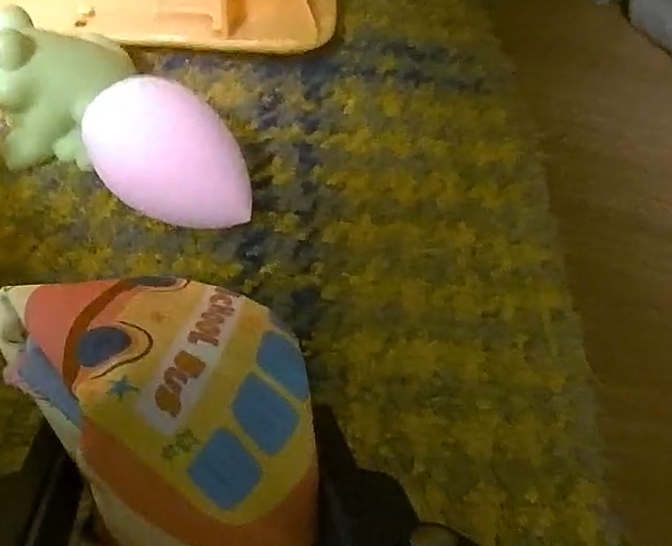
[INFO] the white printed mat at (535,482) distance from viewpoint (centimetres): not in the image
[INFO] mat pixel: (432,188)
